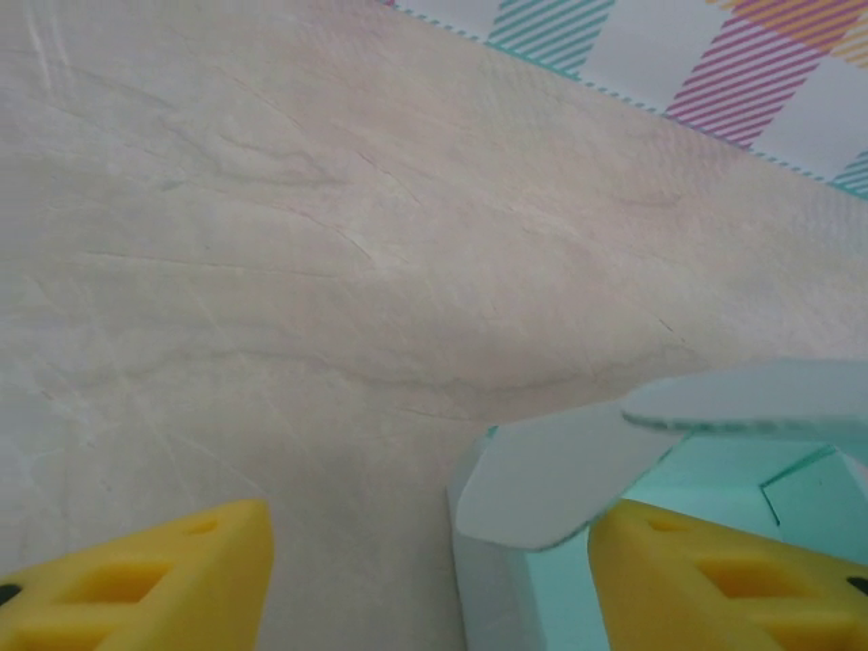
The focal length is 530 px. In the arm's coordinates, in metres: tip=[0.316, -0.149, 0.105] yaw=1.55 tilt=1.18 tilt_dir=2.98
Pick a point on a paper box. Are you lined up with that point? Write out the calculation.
Paper box: at (522, 597)
Going straight down, the gripper lands at: (336, 630)
Error right in the picture ≈ 0.041 m
Error up in the picture ≈ 0.002 m
Picture right, in the arm's axes = (cos(yaw), sin(yaw)) = (cos(1.55), sin(1.55)) = (0.021, 1.000)
Picture up, in the arm's axes = (-sin(yaw), cos(yaw)) = (-1.000, 0.021)
Move = error right × picture right + error up × picture up = 0.041 × (0.021, 1.000) + 0.002 × (-1.000, 0.021) = (-0.001, 0.041) m
Target = tip + move = (0.316, -0.149) + (-0.001, 0.041) = (0.315, -0.108) m
Length of the move = √((-0.001)² + 0.041²) = 0.041 m
Lined up (within 0.02 m)? 0.041 ≥ 0.02, so no
